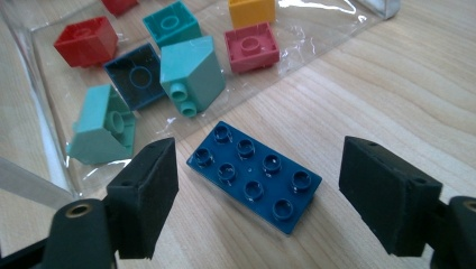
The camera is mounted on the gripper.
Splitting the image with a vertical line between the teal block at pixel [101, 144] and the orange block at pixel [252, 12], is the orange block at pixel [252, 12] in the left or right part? right
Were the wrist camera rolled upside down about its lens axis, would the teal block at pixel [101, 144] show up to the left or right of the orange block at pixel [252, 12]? right
